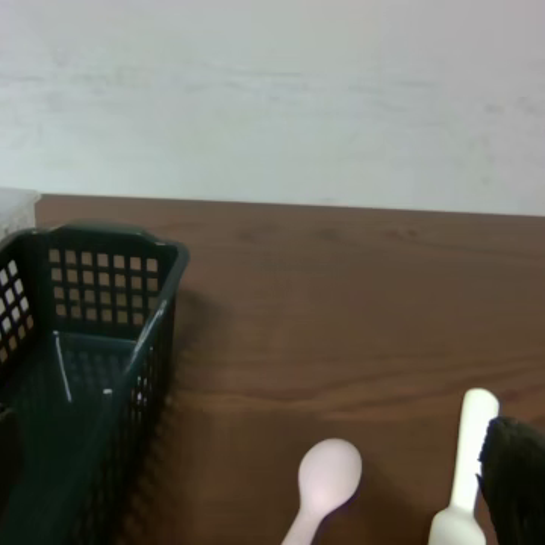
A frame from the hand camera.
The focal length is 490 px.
Measured from the camera, the white plastic spoon at (460, 521) is 25.5 cm away.
Distance from the claw tips to the black basket at (41, 338) is estimated at 31.4 cm.
According to the wrist camera, the white plastic spoon at (460, 521) sits relative to the claw's center line at 15.4 cm down.
Measured sideways from the fingers, the position of the white plastic spoon at (460, 521) is 11.1 cm to the right.
